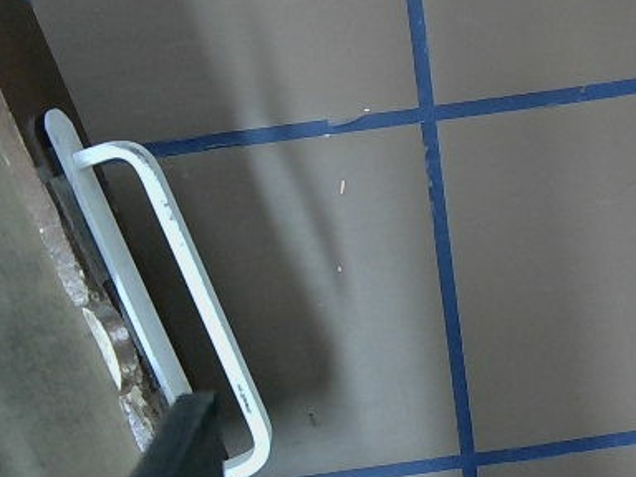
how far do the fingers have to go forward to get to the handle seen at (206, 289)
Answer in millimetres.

About 178 millimetres

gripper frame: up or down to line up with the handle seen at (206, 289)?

Down

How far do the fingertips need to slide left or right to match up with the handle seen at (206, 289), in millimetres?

100 millimetres to the left

